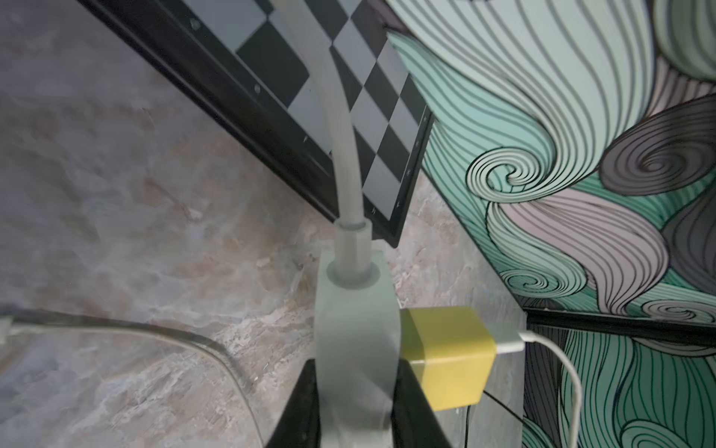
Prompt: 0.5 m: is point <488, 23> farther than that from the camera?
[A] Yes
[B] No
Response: [B]

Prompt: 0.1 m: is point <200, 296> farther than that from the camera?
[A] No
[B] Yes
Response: [B]

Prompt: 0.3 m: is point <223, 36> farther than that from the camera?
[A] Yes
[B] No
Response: [B]

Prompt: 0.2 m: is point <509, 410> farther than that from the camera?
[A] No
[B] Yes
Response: [B]

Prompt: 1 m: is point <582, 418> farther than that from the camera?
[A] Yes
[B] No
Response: [B]

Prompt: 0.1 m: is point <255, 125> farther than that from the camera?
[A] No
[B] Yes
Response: [B]

